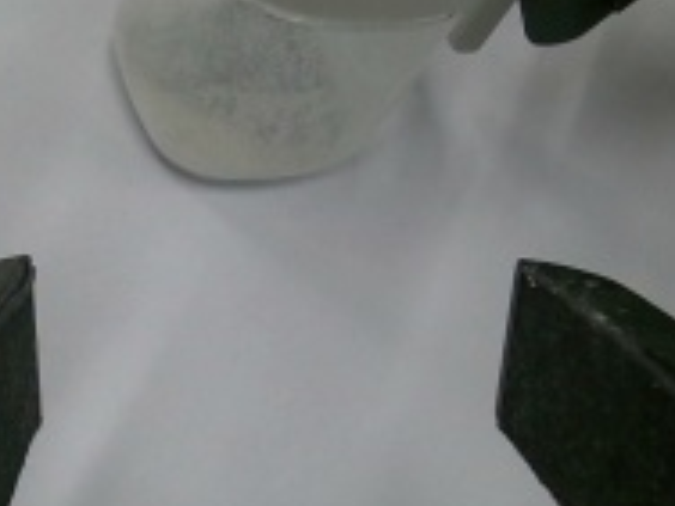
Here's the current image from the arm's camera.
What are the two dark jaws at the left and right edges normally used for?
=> They are normally used for gripping and holding objects.
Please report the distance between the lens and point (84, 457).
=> ~17.1 cm
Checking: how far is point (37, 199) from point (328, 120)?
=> ~8.7 cm
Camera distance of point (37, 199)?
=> ~19.7 cm
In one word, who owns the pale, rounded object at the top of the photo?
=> Unknown
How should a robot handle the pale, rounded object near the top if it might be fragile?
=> It should close its grip slowly and gently, then lift the object steadily.
